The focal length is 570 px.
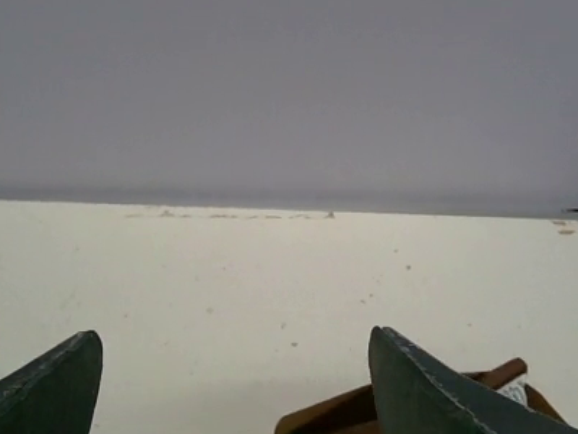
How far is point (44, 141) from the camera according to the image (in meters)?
0.649

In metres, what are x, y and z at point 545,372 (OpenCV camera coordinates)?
(0.334, 0.203, 0.733)

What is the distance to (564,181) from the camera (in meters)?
0.898

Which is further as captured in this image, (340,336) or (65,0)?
(340,336)

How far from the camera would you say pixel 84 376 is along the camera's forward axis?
127 mm

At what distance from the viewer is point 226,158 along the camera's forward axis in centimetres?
72.5

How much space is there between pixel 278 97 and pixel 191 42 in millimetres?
124

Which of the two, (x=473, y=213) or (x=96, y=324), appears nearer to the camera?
(x=96, y=324)

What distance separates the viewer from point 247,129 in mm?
695

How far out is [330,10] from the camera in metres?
0.591

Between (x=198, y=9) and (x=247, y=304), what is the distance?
337 mm

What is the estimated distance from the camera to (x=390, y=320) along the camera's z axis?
72.2cm

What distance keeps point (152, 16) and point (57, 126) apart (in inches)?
7.08

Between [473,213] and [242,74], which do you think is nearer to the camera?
[242,74]

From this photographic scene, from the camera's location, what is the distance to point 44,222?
0.684m

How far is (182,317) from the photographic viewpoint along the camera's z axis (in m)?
0.650

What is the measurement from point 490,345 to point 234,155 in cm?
41.5

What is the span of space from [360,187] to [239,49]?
295 mm

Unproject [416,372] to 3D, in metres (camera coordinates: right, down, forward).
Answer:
(0.025, 0.030, 0.110)

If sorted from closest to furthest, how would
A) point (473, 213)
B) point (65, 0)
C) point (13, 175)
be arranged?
1. point (65, 0)
2. point (13, 175)
3. point (473, 213)

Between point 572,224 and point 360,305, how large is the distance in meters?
0.441

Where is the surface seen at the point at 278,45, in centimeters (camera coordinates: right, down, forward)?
(-1.2, -18.2, 61.0)

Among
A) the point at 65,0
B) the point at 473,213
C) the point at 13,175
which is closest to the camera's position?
the point at 65,0
